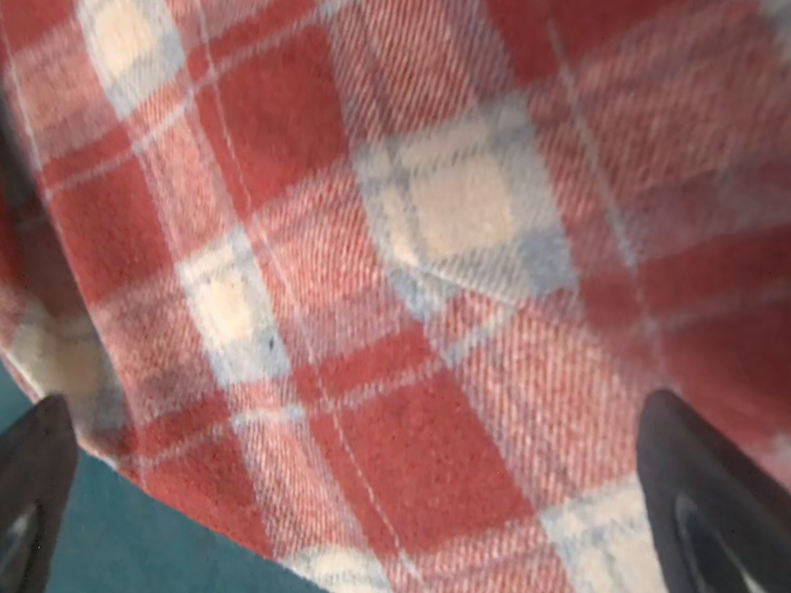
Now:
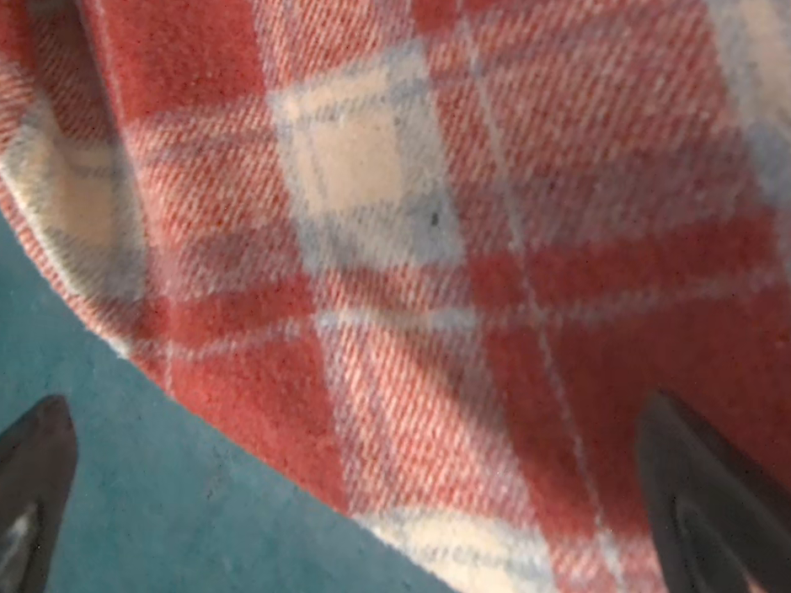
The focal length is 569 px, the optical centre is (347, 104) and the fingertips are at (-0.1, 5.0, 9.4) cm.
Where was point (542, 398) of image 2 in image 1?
[345, 461]
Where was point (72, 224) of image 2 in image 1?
[66, 384]
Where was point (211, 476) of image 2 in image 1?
[206, 546]
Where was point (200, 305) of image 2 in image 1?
[151, 426]
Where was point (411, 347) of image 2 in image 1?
[284, 433]
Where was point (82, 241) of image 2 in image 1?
[74, 394]
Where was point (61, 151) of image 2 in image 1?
[52, 332]
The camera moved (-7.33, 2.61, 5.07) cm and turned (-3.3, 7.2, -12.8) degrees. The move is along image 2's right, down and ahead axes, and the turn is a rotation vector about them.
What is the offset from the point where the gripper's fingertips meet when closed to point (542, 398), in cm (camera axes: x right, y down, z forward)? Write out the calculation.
Same point in image 1: (345, 461)
Lens distortion: small
With the camera's turn undone = (345, 461) rotated by (3.3, -7.2, 12.8) degrees = (200, 406)
Disparity in x = 200 - 542 = -342 px
Pixels from centre = 200 - 347 = -147 px
Depth = (focal length * move right - pixels from centre * move ahead) / disparity = (569 * (-7.33) - (-147) * 5.07) / (-342) = (-4170.77 - (-745.29)) / (-342) = -3425.48 / (-342) = 10.0 cm
Right of the camera: about 3.4 cm
Down from the camera: about 4.8 cm
Offset = (right, down, depth) - fingertips = (3.4, 4.8, 10.0) - (-0.1, 5.0, 9.4) = (3.5, -0.2, 0.6) cm
Would the fingertips close on that exact spot? maybe
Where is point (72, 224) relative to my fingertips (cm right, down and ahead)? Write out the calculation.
Same point in image 1: (66, 384)
Lens distortion: small
With the camera's turn undone = (66, 384) rotated by (3.3, -7.2, 12.8) degrees = (-77, 285)
Disparity in x = -77 - 72 = -149 px
Pixels from centre = -77 - 347 = -424 px
Depth = (focal length * move right - pixels from centre * move ahead) / disparity = (569 * (-7.33) - (-424) * 5.07) / (-149) = (-4170.77 - (-2149.68)) / (-149) = -2021.09 / (-149) = 13.6 cm
Right of the camera: about -6.6 cm
Down from the camera: about 2.7 cm
Offset = (right, down, depth) - fingertips = (-6.6, 2.7, 13.6) - (-0.1, 5.0, 9.4) = (-6.5, -2.3, 4.2) cm
Would the fingertips close on that exact spot? no
